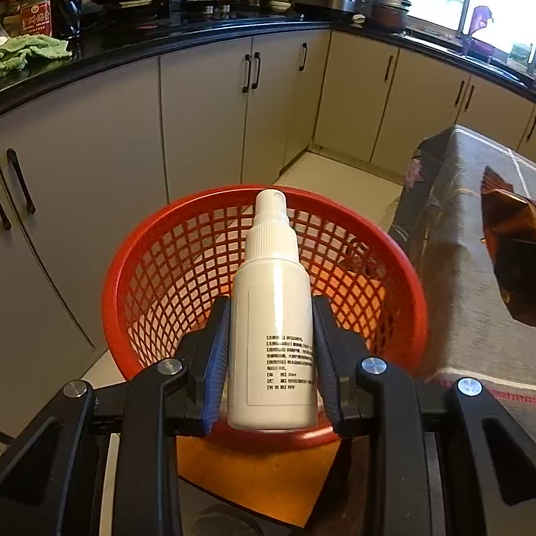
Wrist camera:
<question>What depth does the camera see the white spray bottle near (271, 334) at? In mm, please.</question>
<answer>~96 millimeters.</answer>
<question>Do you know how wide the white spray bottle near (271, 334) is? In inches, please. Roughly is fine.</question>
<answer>~1 inch.</answer>
